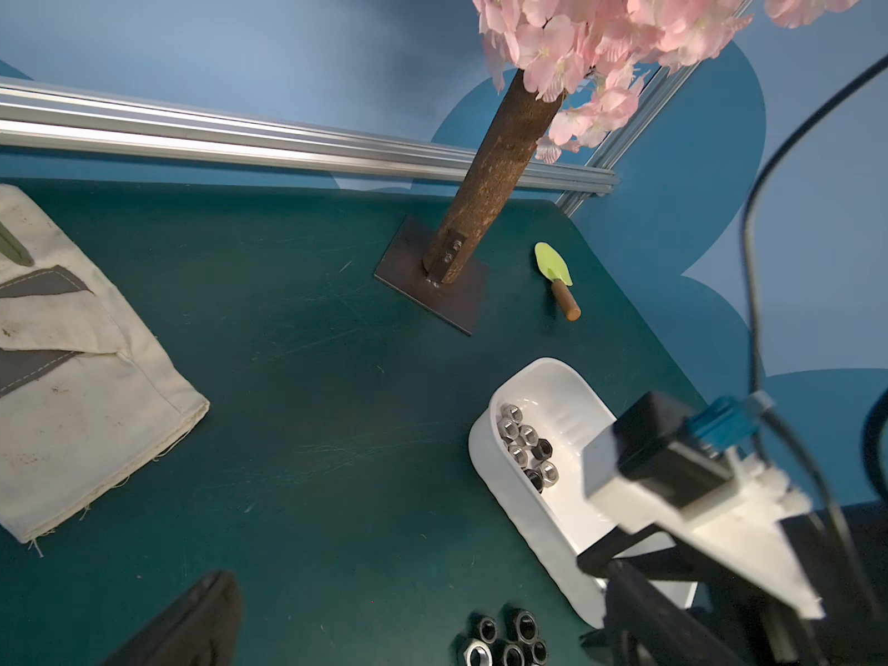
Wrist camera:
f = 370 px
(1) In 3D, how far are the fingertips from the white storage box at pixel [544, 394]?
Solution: 373 mm.
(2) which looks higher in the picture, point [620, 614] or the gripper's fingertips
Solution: The gripper's fingertips.
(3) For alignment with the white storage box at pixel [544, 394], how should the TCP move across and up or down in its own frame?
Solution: 144 mm to the right, 147 mm down.
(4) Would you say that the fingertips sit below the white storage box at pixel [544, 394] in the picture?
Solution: Yes.
